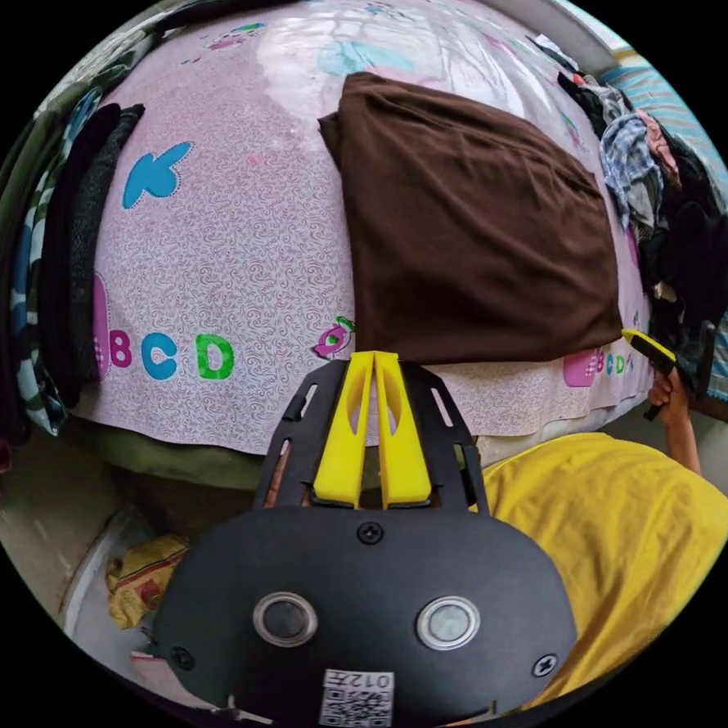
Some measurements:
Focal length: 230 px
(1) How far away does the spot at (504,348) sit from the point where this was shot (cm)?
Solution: 22.9
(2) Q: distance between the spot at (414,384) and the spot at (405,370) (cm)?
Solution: 1.0
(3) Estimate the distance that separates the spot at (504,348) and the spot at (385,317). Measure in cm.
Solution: 14.1
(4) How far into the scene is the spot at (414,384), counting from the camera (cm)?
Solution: 10.1
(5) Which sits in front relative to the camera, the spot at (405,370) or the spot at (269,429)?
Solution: spot at (405,370)
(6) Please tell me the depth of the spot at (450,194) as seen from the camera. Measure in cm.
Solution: 18.6
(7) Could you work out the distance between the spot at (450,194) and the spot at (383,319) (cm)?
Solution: 15.0
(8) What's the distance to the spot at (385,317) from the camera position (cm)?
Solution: 20.9
